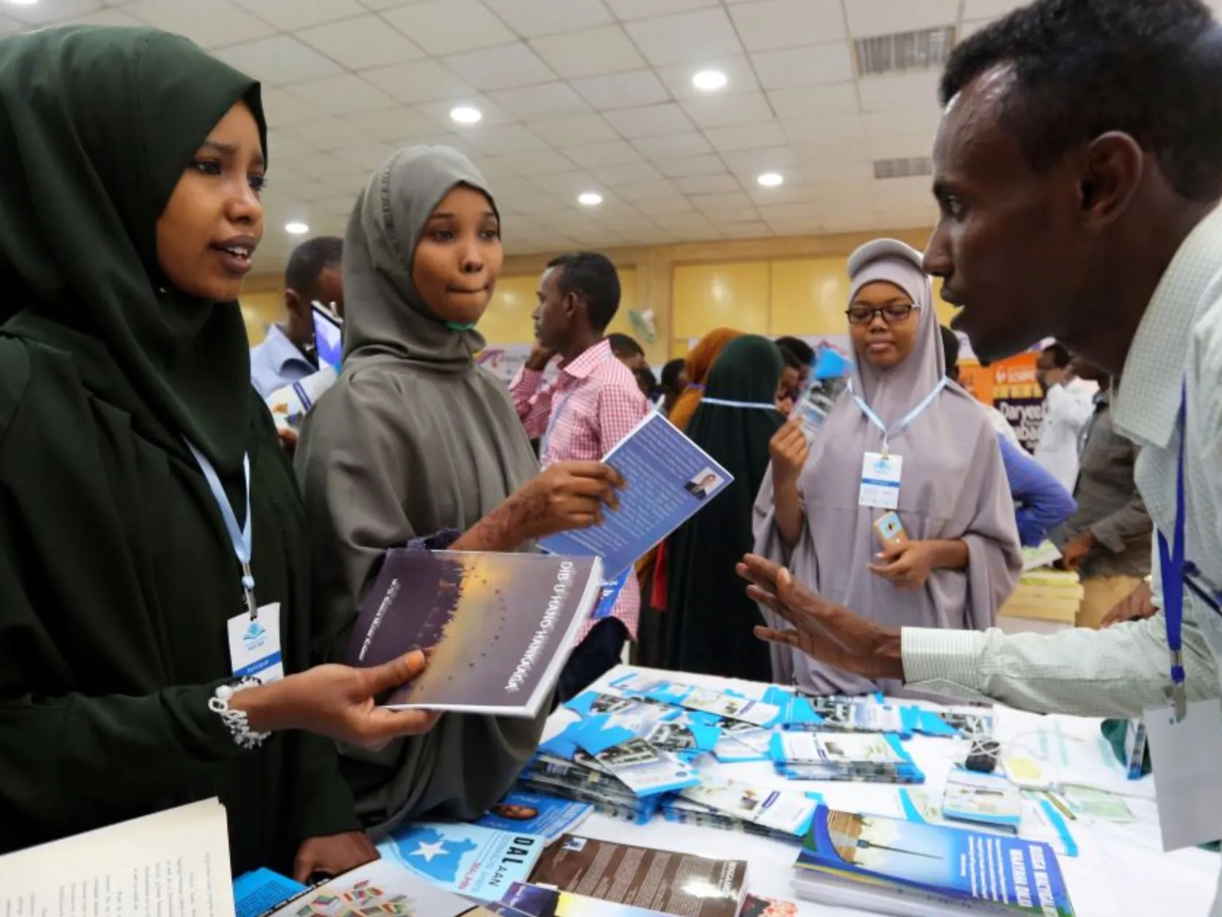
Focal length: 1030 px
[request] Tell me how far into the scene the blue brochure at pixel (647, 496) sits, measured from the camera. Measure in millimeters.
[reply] 1202
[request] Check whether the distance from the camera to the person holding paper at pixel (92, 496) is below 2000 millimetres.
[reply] Yes.
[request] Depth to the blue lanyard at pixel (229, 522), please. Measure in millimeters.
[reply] 932
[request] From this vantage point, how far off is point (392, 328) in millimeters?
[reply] 1292
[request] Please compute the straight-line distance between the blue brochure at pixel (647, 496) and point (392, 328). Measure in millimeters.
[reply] 394
